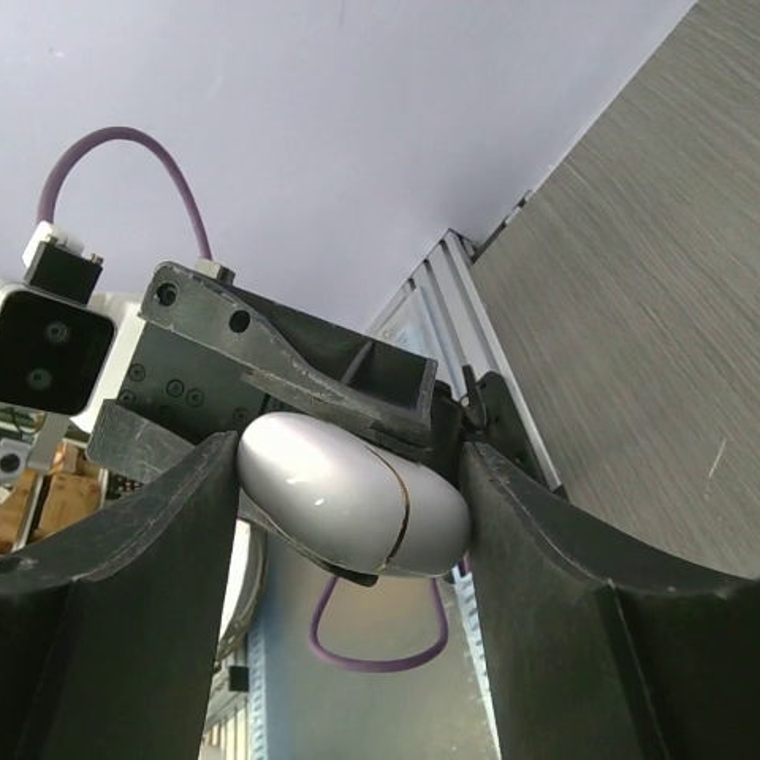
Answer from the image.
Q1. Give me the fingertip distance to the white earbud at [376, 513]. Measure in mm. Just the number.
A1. 30

